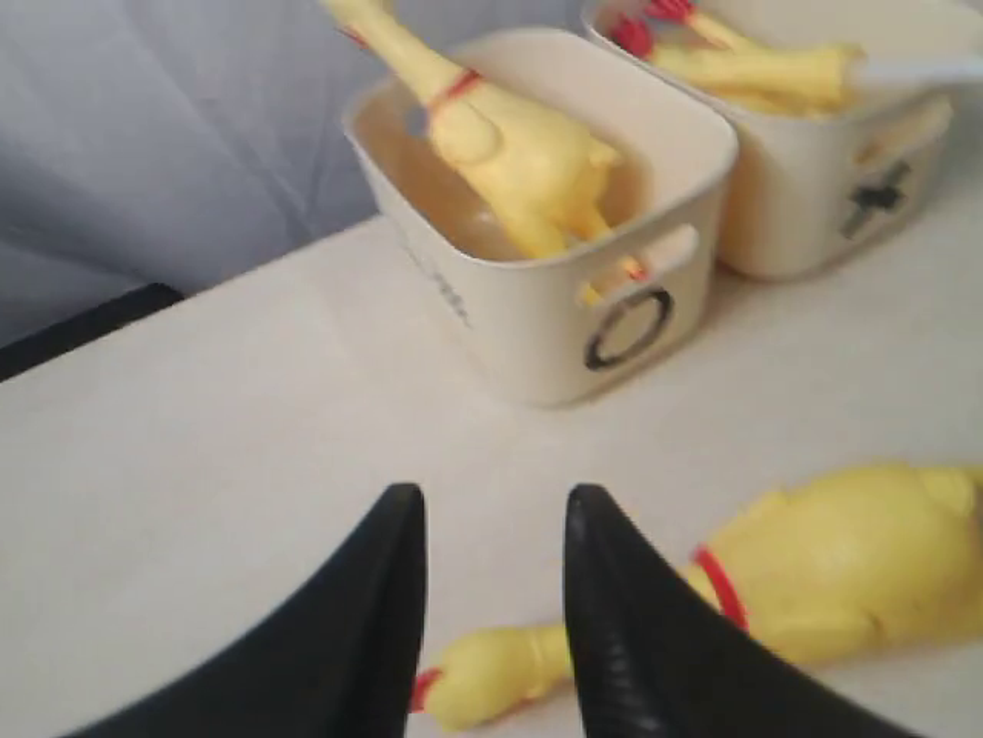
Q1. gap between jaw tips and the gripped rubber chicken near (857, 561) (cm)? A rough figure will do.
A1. 25

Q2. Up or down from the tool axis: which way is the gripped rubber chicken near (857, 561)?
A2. down

